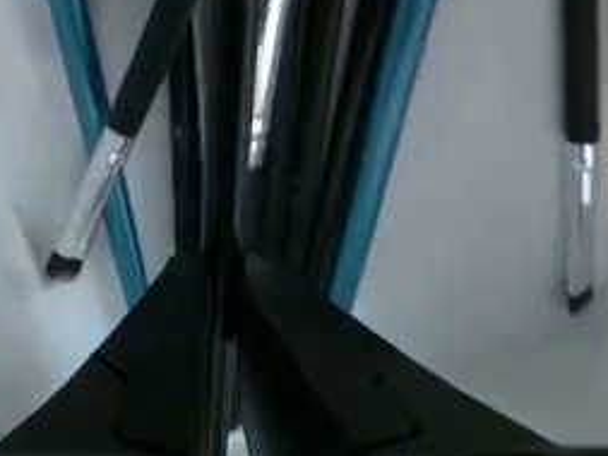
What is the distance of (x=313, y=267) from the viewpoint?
164 millimetres

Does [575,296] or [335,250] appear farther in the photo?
[575,296]

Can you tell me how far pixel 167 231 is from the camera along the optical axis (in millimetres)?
159

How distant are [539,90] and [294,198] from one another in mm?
56

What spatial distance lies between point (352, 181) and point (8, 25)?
7.1 cm

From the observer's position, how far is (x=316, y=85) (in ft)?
0.47

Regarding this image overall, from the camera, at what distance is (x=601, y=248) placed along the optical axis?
19.4cm

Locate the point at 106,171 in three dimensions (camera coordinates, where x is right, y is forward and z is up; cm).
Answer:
(-3.7, 14.5, 1.1)

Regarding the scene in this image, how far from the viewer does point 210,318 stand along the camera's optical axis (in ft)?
0.29

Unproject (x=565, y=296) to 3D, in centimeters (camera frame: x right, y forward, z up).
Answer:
(6.0, 20.1, -1.6)

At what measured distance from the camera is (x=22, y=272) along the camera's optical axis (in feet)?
0.51

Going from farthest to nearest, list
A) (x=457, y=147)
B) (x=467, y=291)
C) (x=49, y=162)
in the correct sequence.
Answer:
(x=467, y=291)
(x=457, y=147)
(x=49, y=162)

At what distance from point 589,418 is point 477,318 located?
0.03 meters

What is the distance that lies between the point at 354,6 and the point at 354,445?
0.318ft

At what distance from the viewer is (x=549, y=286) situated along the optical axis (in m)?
0.20

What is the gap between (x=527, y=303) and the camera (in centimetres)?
20.0

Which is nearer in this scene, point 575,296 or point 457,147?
point 457,147

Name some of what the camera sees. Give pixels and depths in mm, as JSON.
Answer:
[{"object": "thin black brush", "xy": [234, 25], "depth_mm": 92}]
